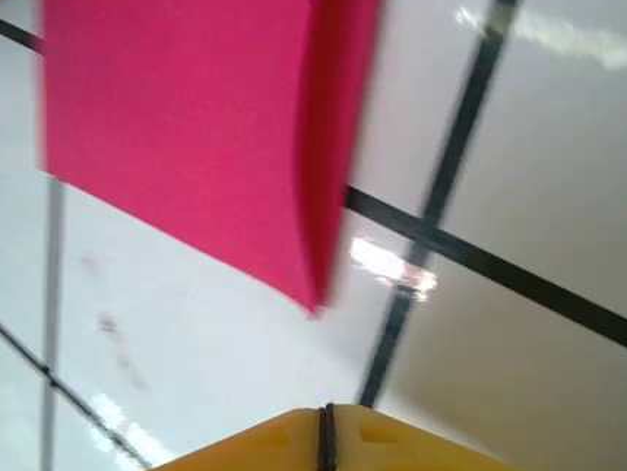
**Question:** Would you say point column 146, row 441 or point column 206, row 454 is farther from the camera? Tell me briefly.
**Answer:** Point column 146, row 441 is further.

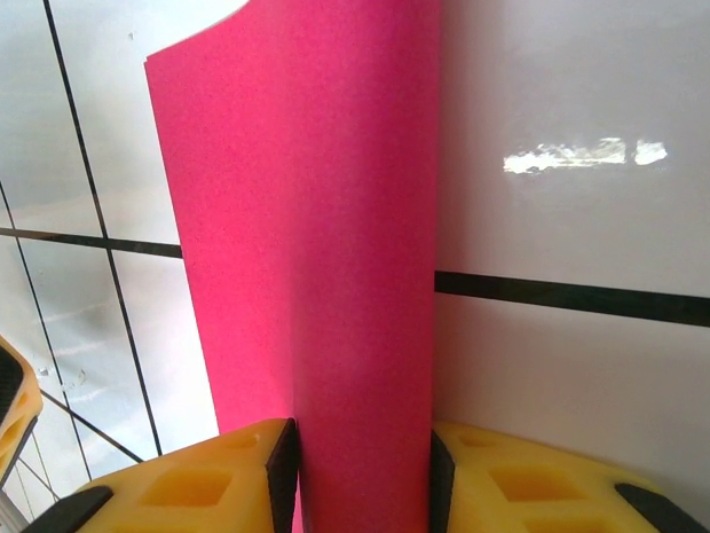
**Question:** Would you say point column 464, row 187 or point column 44, row 408 is farther from the camera? Tell me briefly.
**Answer:** Point column 44, row 408 is further.

